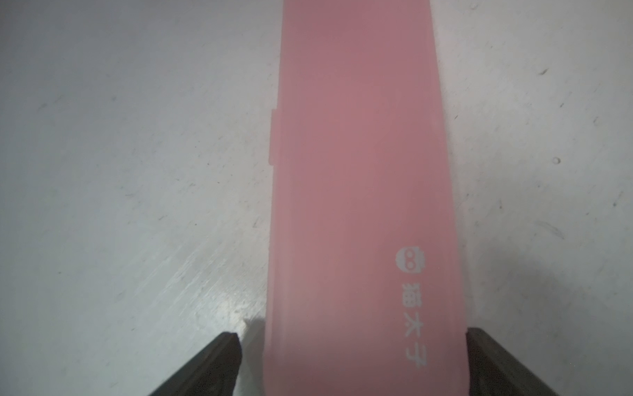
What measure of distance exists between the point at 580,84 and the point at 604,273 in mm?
89

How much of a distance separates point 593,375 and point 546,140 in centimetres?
9.6

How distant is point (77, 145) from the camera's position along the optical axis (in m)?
0.136

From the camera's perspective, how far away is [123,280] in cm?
11.5

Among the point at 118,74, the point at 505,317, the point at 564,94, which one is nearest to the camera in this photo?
the point at 505,317

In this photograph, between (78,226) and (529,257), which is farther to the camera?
(78,226)

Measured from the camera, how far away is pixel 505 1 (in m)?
0.132

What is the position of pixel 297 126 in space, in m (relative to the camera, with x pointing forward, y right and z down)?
(0.120, -0.009, -0.034)

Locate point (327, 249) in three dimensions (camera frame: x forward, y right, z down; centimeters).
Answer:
(10.4, 0.6, 2.1)

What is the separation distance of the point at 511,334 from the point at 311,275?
0.283 ft

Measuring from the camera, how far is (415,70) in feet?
0.403

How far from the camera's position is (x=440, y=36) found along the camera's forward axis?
0.130 metres

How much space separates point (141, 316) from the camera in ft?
0.360

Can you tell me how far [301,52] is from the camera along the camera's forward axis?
131 mm

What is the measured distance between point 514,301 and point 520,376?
0.046 meters

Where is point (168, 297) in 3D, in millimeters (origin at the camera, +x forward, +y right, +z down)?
(110, -68, 43)

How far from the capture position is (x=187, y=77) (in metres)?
0.140

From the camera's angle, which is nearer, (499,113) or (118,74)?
(499,113)

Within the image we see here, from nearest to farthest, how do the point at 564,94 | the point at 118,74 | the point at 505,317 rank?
the point at 505,317 < the point at 564,94 < the point at 118,74

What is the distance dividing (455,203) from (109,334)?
0.169m

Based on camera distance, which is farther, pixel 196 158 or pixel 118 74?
pixel 118 74

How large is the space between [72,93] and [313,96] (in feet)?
0.475

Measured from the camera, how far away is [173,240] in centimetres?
11.7
